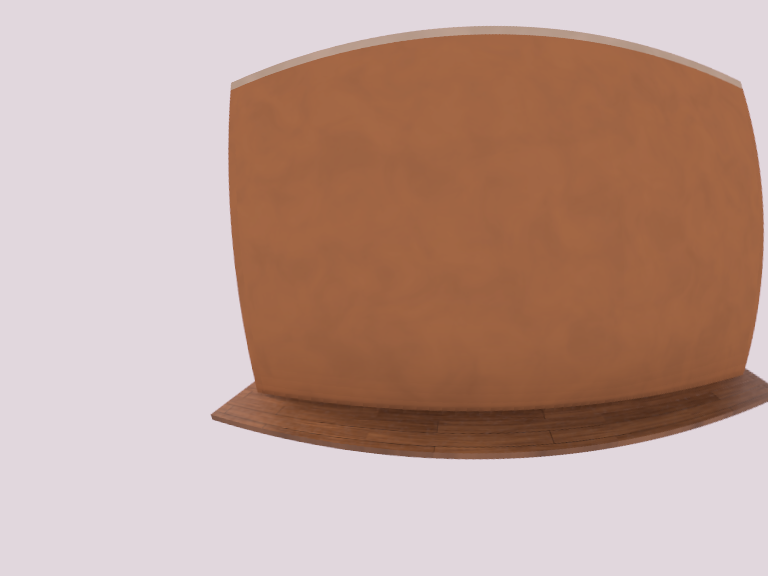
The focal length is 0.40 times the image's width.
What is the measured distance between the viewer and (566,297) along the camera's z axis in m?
1.73

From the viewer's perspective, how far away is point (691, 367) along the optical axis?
1.52m

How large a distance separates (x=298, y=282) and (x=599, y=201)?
2.13 meters

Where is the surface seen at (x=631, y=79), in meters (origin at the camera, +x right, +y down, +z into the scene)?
(1.744, -1.469, 1.287)

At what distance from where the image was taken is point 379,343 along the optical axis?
6.833 ft

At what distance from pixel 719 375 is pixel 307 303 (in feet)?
11.93

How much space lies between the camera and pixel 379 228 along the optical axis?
1933 mm

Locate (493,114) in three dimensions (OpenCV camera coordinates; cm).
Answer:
(68.5, -108.6, 162.1)

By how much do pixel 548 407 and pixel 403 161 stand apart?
1.98 meters

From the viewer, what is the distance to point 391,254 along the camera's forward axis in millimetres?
1947

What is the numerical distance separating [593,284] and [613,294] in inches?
7.11

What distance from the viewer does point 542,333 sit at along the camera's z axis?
1.80 meters

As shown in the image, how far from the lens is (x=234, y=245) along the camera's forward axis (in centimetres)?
222.5

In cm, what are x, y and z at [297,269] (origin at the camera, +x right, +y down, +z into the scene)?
(-61.8, -13.2, 212.6)

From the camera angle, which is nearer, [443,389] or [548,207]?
[548,207]

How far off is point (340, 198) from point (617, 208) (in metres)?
1.85

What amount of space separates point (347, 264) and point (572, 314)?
1.54m

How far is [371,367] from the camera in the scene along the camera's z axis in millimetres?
2133

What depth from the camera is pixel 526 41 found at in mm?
1438

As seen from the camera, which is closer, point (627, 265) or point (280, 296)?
point (627, 265)
